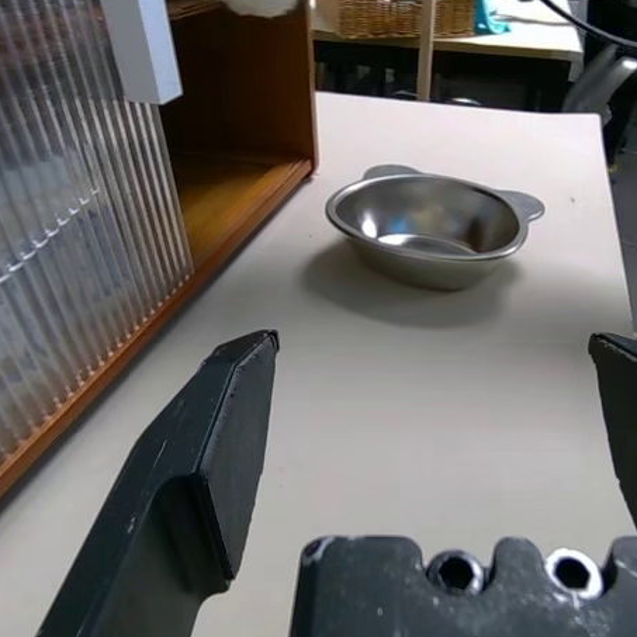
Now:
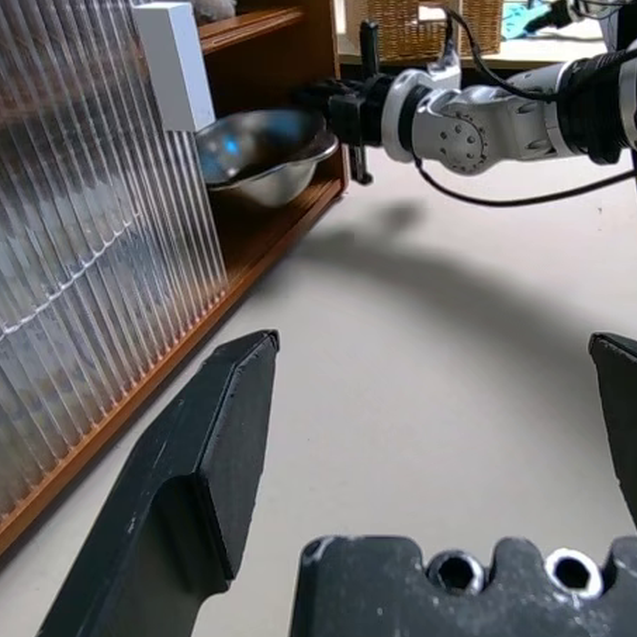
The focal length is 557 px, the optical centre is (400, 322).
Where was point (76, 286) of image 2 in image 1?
[27, 268]
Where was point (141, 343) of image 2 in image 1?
[99, 329]
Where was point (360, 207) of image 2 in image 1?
[331, 189]
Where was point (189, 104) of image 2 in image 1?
[153, 74]
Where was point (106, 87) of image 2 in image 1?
[60, 50]
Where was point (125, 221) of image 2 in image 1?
[82, 198]
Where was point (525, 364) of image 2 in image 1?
[500, 357]
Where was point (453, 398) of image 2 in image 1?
[427, 391]
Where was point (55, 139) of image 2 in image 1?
[3, 106]
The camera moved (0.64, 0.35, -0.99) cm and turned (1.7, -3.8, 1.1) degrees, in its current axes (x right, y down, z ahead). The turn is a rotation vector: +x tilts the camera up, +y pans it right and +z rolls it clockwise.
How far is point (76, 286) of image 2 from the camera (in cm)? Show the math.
Same point in image 1: (27, 268)
Lens distortion: too large to triangulate
Depth ≈ 25.1 cm
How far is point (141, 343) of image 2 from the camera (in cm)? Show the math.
Same point in image 1: (99, 329)
Lens distortion: small
Without the rotation = (99, 329) rotated by (-1.7, 3.8, -1.1) degrees = (145, 350)
Disparity in y = 350 - 343 = 7 px, too small to triangulate
Depth ≈ 29.7 cm
